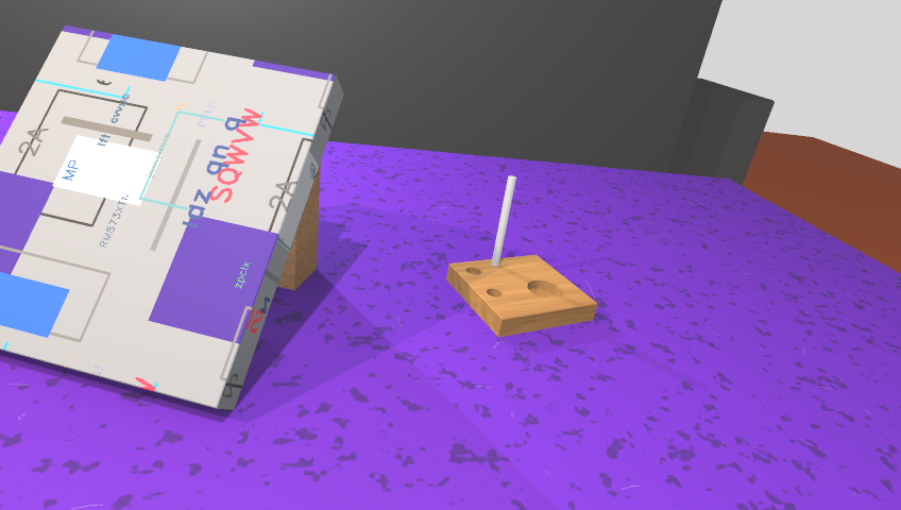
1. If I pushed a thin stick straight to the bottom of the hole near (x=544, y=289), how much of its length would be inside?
0.7 cm
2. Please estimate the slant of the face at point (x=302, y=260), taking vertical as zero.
0°
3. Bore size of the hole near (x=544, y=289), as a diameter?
2.4 cm
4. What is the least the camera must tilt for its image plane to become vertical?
26°
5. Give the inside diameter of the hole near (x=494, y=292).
1.0 cm
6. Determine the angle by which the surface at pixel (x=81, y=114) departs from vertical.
42°
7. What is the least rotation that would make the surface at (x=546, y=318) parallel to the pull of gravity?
1°
